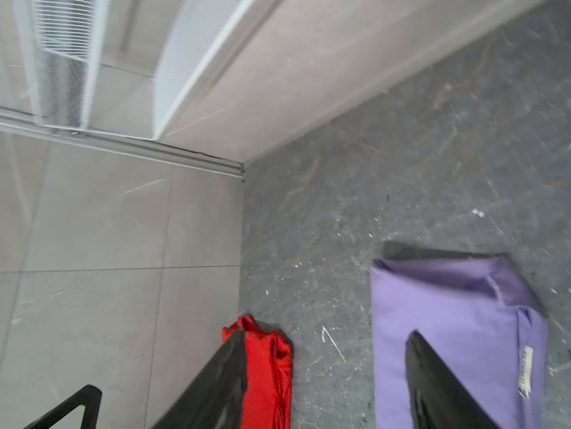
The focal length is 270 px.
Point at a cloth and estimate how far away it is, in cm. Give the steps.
Position in the image: (467, 302)
Endpoints: (373, 347), (547, 343)
Size in pixels = √((547 − 373)² + (347 − 343)²) = 174 px
Actual size ≈ 21.5 cm
Distance = focal length × actual size / size in pixels = 270 × 21.5 / 174 = 33.4 cm
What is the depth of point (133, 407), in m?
0.627
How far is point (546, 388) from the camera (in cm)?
26.6
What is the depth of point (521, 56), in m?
0.321
